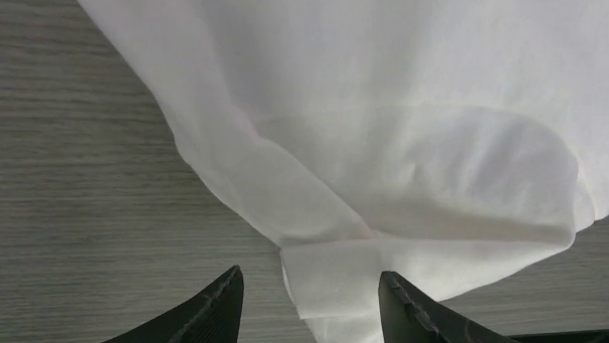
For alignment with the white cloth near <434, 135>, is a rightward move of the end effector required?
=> yes
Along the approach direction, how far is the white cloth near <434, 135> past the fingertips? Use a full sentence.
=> Along the gripper's pointing direction, the white cloth near <434, 135> lies ahead of the fingertips by 4.6 cm.
